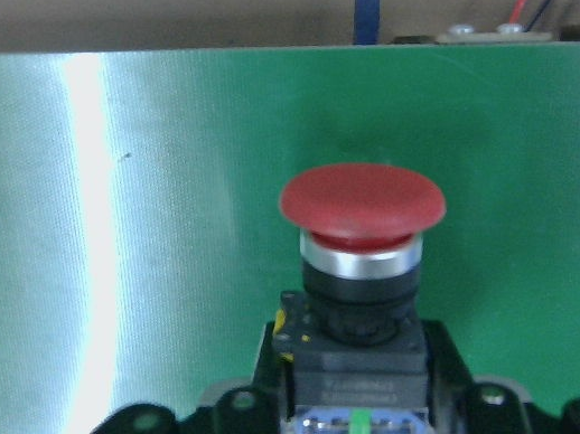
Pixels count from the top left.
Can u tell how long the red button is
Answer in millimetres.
Best guess, 42 millimetres.
